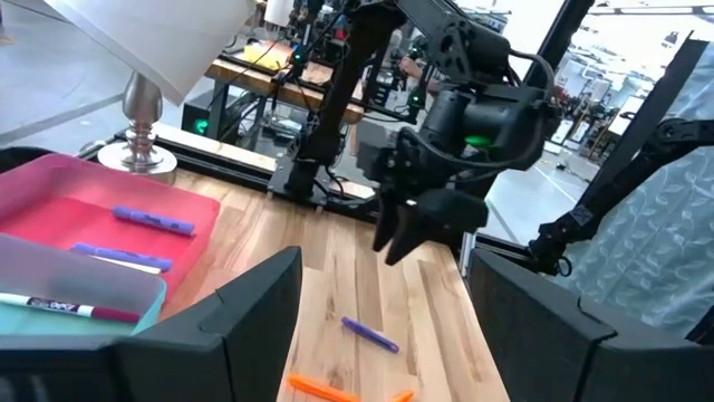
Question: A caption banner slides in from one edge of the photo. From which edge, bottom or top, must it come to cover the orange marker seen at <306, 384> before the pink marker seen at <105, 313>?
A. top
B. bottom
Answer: B

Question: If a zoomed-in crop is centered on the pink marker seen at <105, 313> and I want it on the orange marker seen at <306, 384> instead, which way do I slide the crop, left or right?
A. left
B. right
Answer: B

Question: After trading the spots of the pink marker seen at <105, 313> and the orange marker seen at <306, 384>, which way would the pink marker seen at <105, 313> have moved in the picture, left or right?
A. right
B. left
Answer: A

